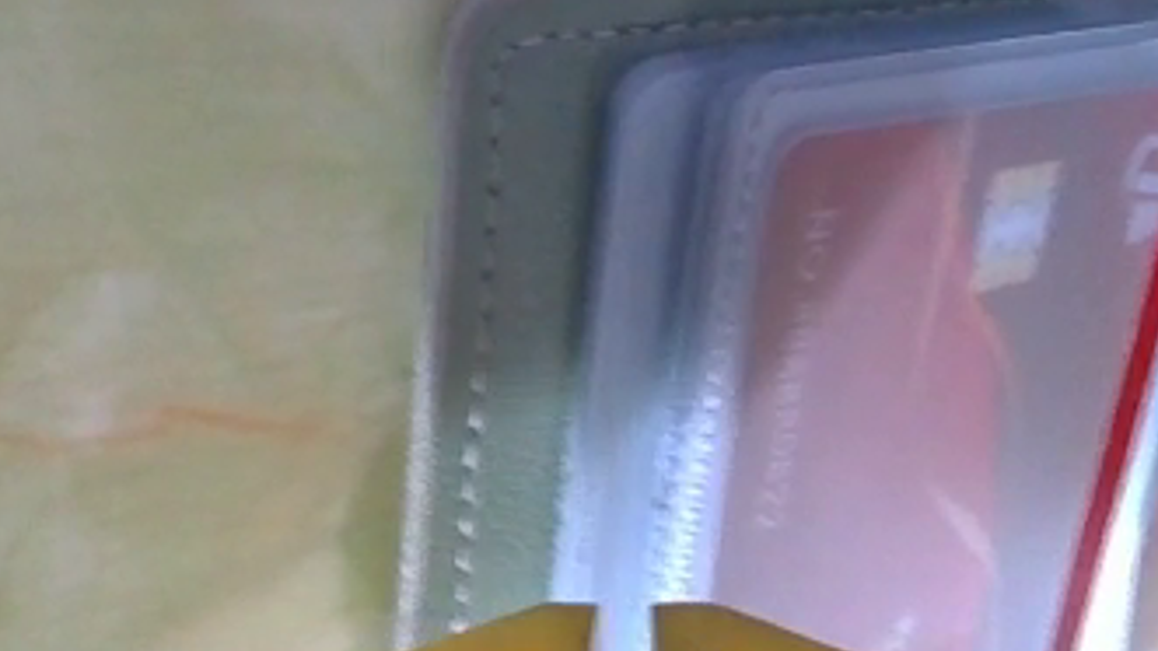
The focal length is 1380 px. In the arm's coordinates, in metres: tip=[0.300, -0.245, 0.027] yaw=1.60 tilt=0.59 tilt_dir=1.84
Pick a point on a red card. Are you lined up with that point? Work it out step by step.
Red card: at (925, 365)
Where the gripper would land: (577, 537)
Error right in the image: about 0.030 m
Error up in the image: about 0.006 m
Image right, in the arm's axes = (cos(yaw), sin(yaw)) = (cos(1.60), sin(1.60)) = (-0.029, 1.000)
Image up, in the arm's axes = (-sin(yaw), cos(yaw)) = (-1.000, -0.029)
Move = error right * image right + error up * image up = 0.030 * (-0.029, 1.000) + 0.006 * (-1.000, -0.029) = (-0.007, 0.030) m
New position = tip + move = (0.300, -0.245) + (-0.007, 0.030) = (0.293, -0.215) m
Distance to move = sqrt((-0.007)^2 + 0.030^2) = 0.031 m
Lined up (within 0.02 m)? 0.031 >= 0.02, so no
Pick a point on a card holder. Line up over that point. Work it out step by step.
Card holder: at (488, 330)
Where the gripper would land: (577, 537)
Error right in the image: about -0.005 m
Error up in the image: about 0.016 m
Image right, in the arm's axes = (cos(yaw), sin(yaw)) = (cos(1.60), sin(1.60)) = (-0.029, 1.000)
Image up, in the arm's axes = (-sin(yaw), cos(yaw)) = (-1.000, -0.029)
Move = error right * image right + error up * image up = -0.005 * (-0.029, 1.000) + 0.016 * (-1.000, -0.029) = (-0.016, -0.005) m
New position = tip + move = (0.300, -0.245) + (-0.016, -0.005) = (0.284, -0.250) m
Distance to move = sqrt((-0.016)^2 + (-0.005)^2) = 0.017 m
Already lined up (within 0.02 m)? 0.017 < 0.02, so yes
